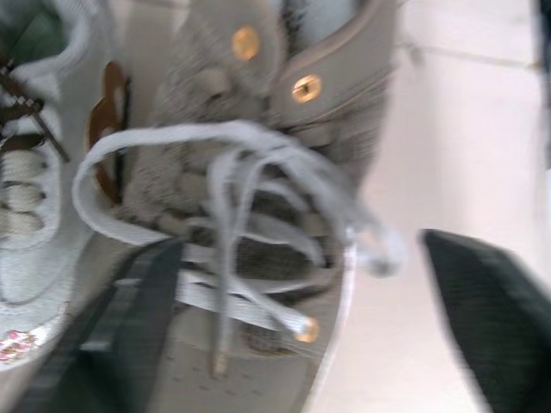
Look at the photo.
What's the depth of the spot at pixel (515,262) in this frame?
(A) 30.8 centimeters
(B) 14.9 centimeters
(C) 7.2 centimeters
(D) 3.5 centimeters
(C)
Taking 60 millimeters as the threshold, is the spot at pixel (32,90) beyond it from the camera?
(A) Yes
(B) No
(A)
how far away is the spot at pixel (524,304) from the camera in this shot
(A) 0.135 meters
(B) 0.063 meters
(B)
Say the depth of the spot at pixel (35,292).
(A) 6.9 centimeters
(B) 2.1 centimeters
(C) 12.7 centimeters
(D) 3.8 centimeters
(C)
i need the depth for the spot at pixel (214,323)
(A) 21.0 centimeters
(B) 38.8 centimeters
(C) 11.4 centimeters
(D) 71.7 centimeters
(C)
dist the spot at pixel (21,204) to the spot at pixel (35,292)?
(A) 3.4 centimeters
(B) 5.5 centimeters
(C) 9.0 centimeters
(A)
